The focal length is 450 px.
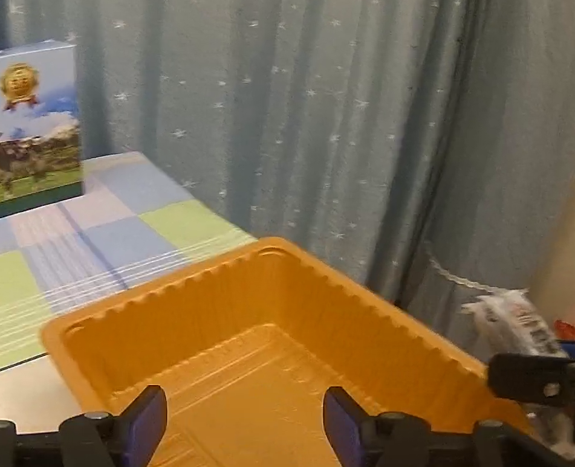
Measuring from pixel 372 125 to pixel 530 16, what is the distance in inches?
19.88

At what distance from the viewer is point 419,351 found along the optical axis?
292 mm

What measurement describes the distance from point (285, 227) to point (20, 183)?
2.673 ft

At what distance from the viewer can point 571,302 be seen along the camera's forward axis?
134.0 cm

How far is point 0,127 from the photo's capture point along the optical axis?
0.441m

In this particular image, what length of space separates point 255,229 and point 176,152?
38.8 cm

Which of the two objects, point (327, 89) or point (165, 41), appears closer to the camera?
point (165, 41)

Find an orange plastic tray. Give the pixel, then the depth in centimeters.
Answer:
(113,326), 28.0 centimeters

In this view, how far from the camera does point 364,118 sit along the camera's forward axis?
1.095m

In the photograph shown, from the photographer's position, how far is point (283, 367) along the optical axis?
340mm

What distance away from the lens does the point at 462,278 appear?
123.5 centimetres

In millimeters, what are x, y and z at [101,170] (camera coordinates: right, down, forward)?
(-276, -100, 633)

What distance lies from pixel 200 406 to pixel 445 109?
1.199m

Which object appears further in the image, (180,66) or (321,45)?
(321,45)

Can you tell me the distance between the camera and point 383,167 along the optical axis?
1.148 m

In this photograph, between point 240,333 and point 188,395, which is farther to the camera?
point 240,333

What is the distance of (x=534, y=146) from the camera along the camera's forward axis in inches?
39.78

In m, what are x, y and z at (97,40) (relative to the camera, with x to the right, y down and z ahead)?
(-0.302, -0.328, 0.651)
